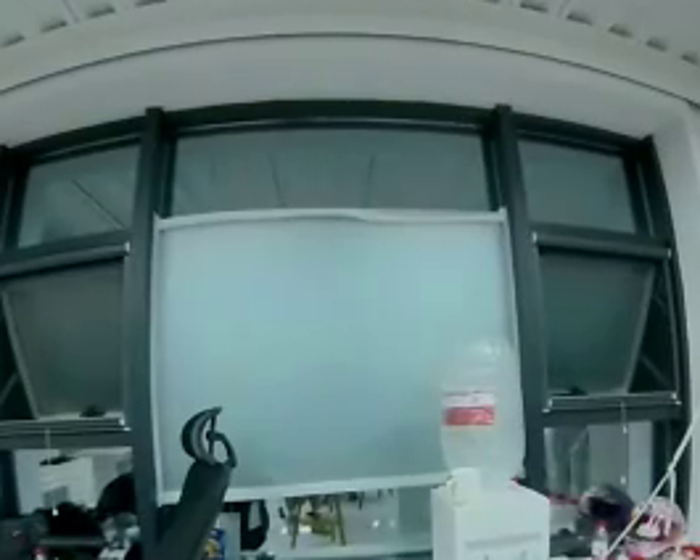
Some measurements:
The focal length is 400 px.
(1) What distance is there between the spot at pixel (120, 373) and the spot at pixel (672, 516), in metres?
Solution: 2.59
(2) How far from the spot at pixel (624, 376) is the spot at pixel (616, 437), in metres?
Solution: 0.36
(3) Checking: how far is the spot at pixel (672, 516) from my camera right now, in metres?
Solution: 1.22
